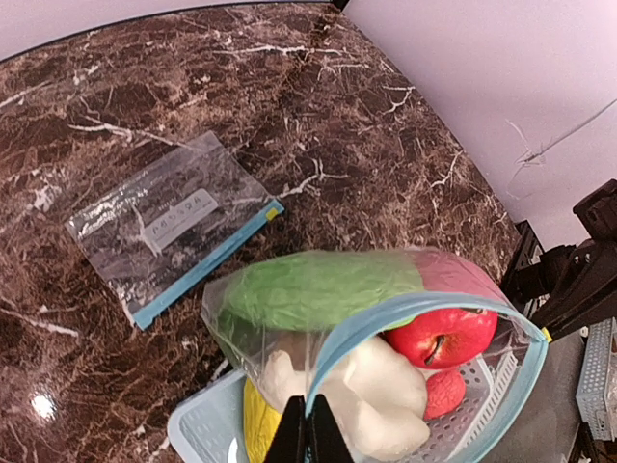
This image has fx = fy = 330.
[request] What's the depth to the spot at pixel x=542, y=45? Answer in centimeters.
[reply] 46.0 cm
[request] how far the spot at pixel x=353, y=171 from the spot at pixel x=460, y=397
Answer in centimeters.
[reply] 32.7 cm
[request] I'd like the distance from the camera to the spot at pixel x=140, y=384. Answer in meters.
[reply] 0.249 m
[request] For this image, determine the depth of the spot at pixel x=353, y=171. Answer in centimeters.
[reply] 45.7 cm
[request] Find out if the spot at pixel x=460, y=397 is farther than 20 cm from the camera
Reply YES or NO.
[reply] YES
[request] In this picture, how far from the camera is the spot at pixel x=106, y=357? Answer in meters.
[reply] 0.245 m
